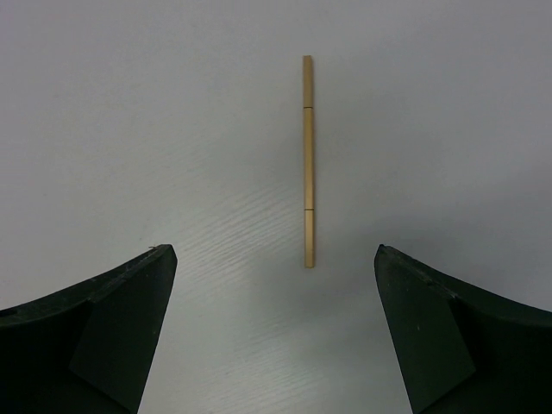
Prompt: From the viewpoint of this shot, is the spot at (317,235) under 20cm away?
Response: No

